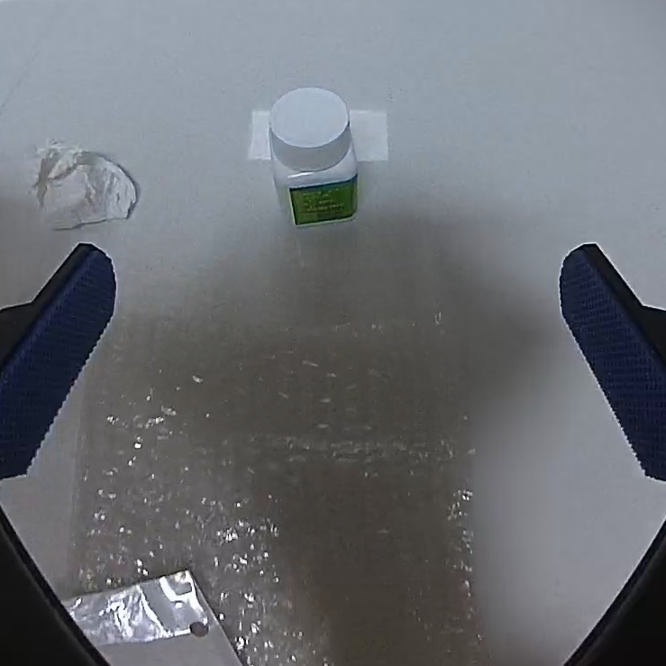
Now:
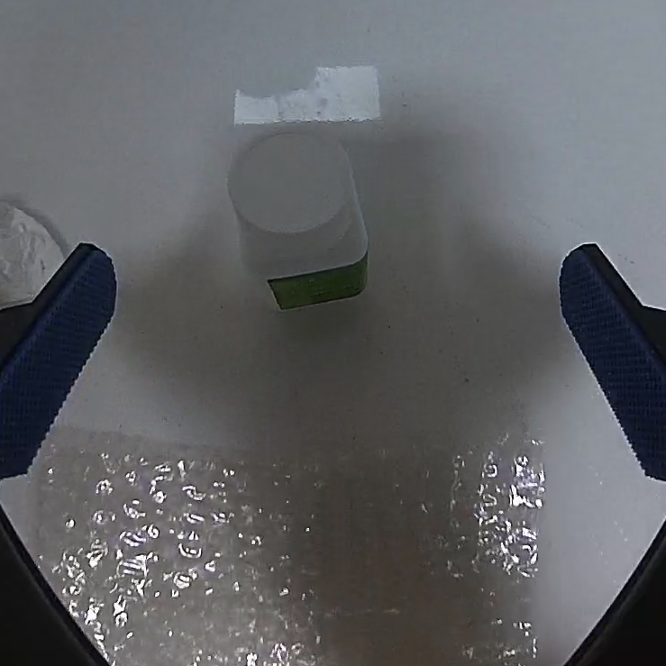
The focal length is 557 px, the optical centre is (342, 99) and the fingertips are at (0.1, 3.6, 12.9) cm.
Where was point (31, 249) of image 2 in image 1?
[110, 183]
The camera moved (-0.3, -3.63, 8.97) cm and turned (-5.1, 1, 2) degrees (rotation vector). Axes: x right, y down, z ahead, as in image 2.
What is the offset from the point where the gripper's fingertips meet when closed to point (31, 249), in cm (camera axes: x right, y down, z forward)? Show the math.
Match in image 1: (110, 183)
Lens distortion: too large to triangulate
Depth by eye ≈ 20.2 cm
Right of the camera ≈ -13.1 cm
Down from the camera ≈ 6.3 cm
Offset = (right, down, depth) - fingertips = (-13.1, 6.3, 20.2) - (0.1, 3.6, 12.9) = (-13.2, 2.7, 7.3) cm
Between the fingers? no
